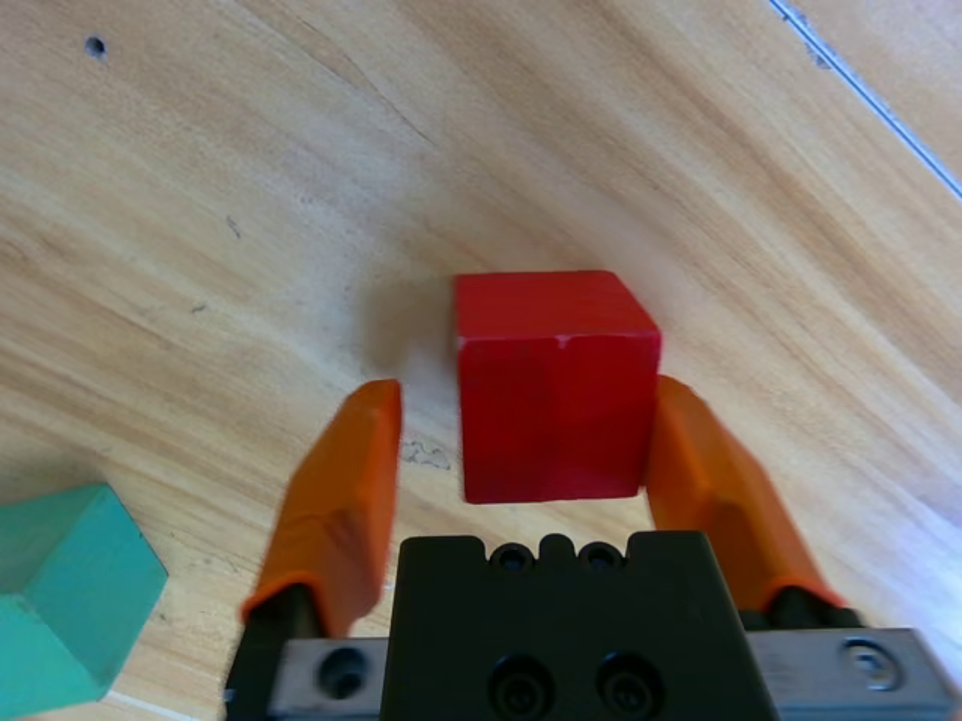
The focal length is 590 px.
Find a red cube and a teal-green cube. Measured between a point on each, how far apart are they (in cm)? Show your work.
Red cube: at (559, 349), depth ≈ 10.8 cm
Teal-green cube: at (81, 574), depth ≈ 15.1 cm
Offset in the image plane ≈ 13.0 cm
Depth offset = 15.1 - 10.8 = 4.3 cm
Distance = √(offset in the image plane² + depth offset²) = √(13.0² + 4.3²) = 13.7 cm
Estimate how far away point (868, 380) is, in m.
0.169
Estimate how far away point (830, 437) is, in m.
0.177
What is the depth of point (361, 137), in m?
0.132
